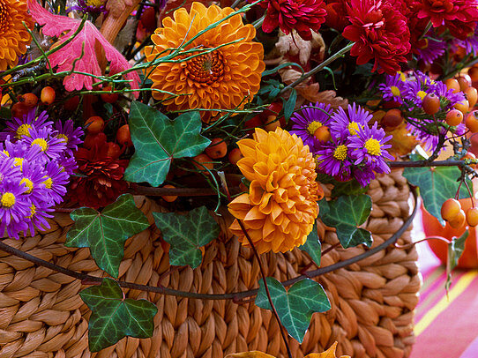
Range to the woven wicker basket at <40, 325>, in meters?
About 0.82 meters
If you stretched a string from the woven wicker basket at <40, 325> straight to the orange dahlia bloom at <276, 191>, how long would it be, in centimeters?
About 15 centimeters
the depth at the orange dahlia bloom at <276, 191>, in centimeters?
About 78 centimeters
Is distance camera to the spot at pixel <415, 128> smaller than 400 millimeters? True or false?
False
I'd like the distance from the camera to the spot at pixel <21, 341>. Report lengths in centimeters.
About 81 centimeters
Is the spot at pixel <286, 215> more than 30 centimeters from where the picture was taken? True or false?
True
